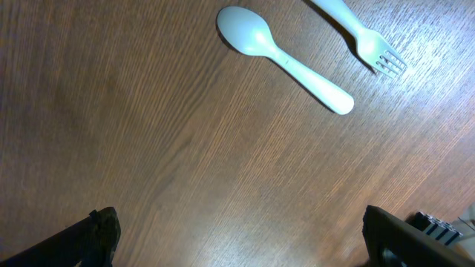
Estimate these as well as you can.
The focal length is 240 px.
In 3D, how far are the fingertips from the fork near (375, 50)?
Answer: 0.217 meters
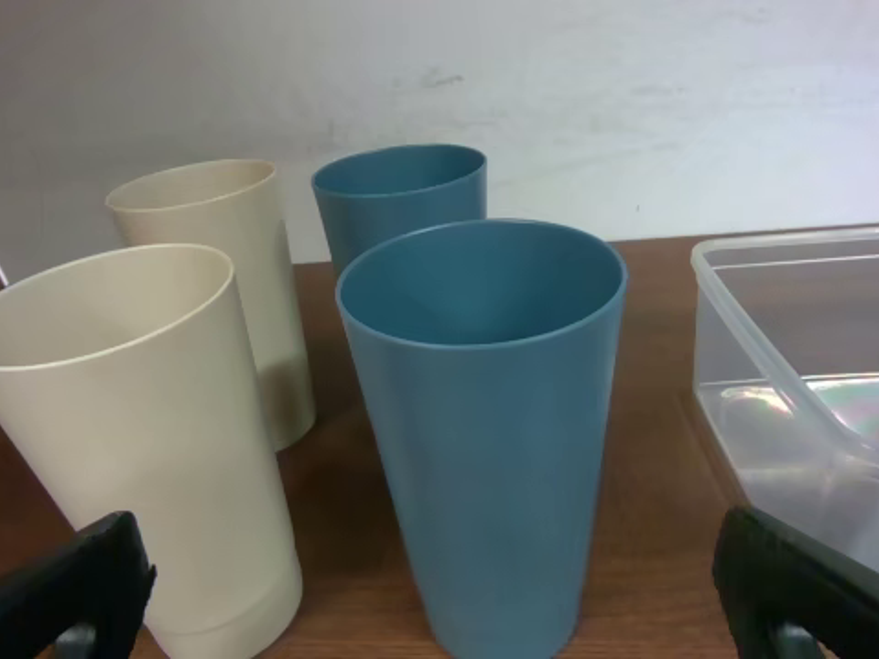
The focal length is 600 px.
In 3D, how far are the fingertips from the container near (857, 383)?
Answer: 0.389 meters
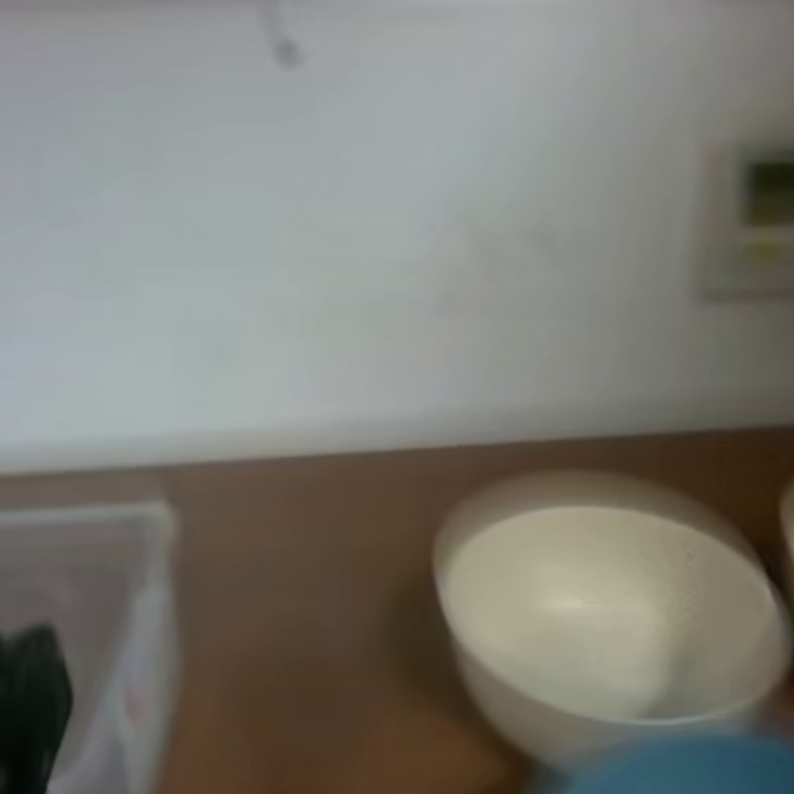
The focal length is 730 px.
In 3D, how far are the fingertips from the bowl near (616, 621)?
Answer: 0.385 meters
